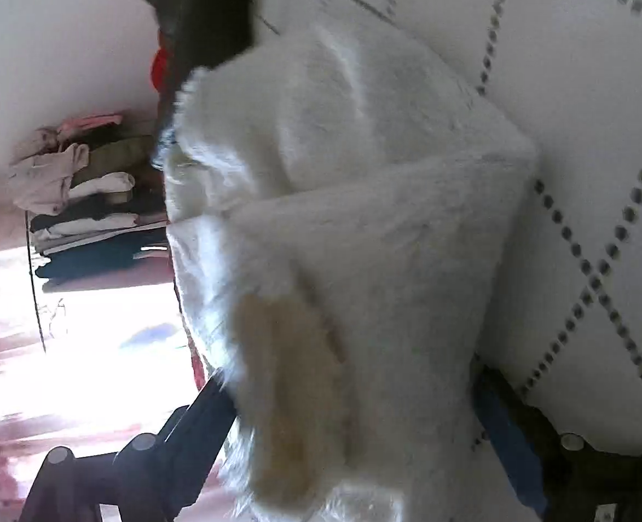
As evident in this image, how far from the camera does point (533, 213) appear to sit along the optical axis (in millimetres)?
86

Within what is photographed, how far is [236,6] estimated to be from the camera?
24.6 cm

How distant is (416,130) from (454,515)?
0.611 ft

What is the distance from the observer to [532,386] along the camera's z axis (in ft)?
0.305

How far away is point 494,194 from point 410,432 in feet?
0.292

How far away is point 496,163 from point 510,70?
1.28 inches

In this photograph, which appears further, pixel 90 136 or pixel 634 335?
pixel 90 136

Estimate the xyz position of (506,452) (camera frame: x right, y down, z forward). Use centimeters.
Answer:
(5.5, 5.8, 7.8)

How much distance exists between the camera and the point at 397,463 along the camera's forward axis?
0.366 ft

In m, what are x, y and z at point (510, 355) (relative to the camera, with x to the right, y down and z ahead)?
(0.066, 0.032, 0.101)

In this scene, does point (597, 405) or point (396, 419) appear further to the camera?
point (396, 419)

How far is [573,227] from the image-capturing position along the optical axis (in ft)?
0.245

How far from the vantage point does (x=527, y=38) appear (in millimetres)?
71

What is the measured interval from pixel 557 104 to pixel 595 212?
0.032 m

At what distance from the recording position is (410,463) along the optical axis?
111 millimetres

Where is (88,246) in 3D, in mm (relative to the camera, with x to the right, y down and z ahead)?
(-1526, -118, 1829)

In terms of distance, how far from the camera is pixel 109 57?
98.1 cm

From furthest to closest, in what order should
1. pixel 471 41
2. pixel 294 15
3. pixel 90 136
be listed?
pixel 90 136
pixel 294 15
pixel 471 41

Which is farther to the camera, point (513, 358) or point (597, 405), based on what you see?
point (513, 358)

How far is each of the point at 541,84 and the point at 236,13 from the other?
0.949 ft

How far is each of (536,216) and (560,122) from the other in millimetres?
30

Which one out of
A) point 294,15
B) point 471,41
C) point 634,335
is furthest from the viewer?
point 294,15

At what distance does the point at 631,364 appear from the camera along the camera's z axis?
0.061 meters
